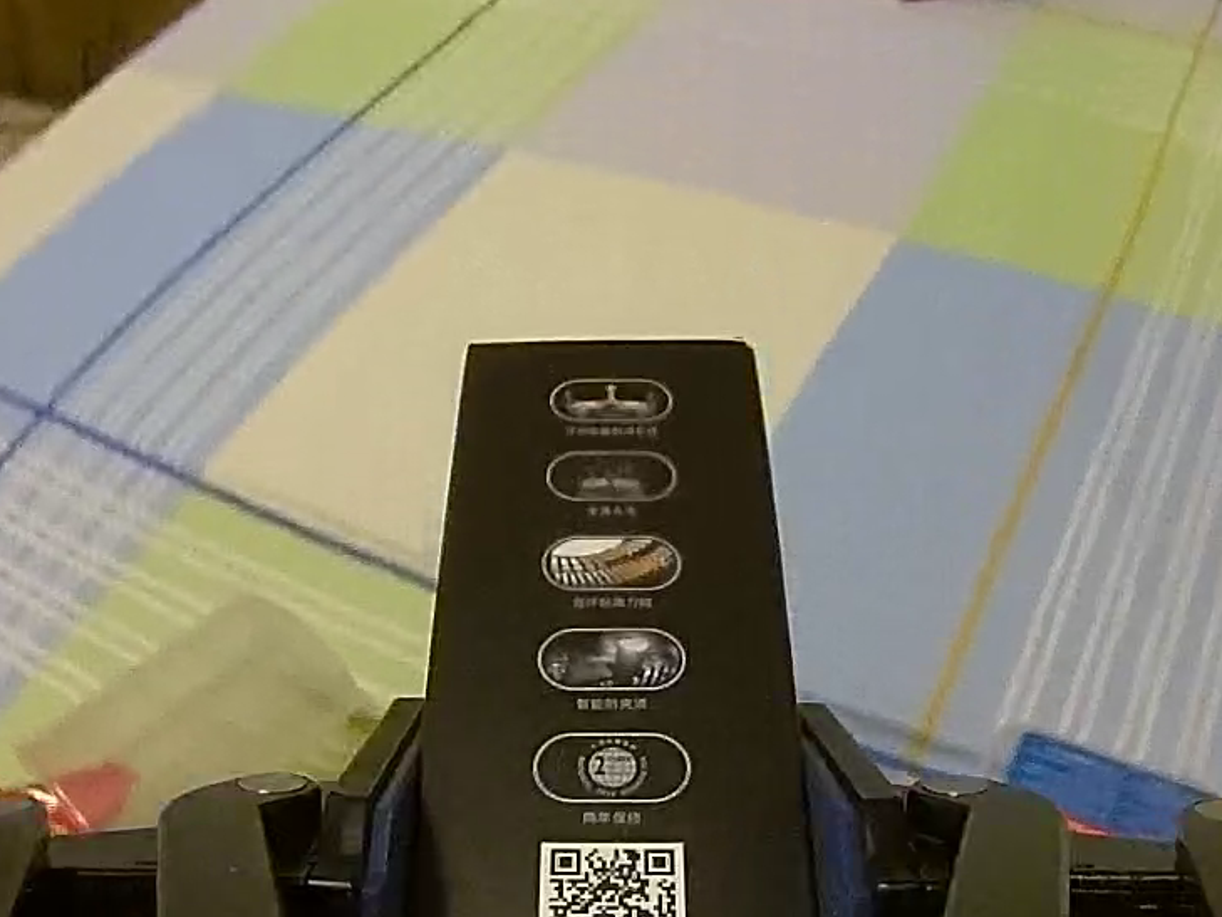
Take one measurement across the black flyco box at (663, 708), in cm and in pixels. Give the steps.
Real span ≈ 3.7 cm
Edge pixels: (425, 712), (795, 707)
Apparent span = √((795 - 425)² + (712 - 707)²) = 370 px
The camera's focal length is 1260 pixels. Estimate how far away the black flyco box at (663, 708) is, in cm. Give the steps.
Distance = focal length · real span / apparent span = 1260 · 3.7 / 370 = 12.6 cm
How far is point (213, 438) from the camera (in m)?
0.363
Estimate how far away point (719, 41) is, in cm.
48.1
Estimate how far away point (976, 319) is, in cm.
36.2
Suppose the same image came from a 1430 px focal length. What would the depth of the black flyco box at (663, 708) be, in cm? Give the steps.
Distance = focal length · real span / apparent span = 1430 · 3.7 / 370 = 14.3 cm
